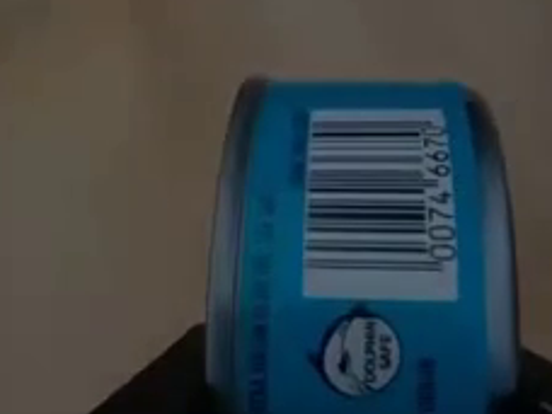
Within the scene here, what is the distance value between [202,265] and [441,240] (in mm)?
120

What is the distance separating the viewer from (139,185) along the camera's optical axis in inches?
8.38

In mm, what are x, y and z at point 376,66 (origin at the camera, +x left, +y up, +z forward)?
(-28, 39, 222)

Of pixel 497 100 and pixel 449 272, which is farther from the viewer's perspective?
pixel 497 100

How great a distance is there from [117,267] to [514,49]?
0.123 m

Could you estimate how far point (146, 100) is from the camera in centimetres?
22.6

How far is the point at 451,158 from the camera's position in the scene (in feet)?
0.300

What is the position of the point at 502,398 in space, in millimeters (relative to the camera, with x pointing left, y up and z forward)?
(-25, -21, 84)

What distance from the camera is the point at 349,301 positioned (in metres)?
0.083

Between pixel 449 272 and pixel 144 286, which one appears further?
pixel 144 286

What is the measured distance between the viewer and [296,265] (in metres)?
0.085

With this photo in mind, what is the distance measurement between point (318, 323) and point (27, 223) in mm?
147

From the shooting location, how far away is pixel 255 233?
8.8 centimetres

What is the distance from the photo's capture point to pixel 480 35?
8.76 inches

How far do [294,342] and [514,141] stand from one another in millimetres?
139

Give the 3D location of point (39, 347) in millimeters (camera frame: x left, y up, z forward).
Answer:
(58, -35, 194)

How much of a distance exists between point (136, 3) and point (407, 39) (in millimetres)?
85

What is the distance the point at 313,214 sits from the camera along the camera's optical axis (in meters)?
0.088

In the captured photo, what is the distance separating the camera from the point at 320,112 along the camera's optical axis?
0.098 m

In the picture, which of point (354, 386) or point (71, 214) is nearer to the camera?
point (354, 386)
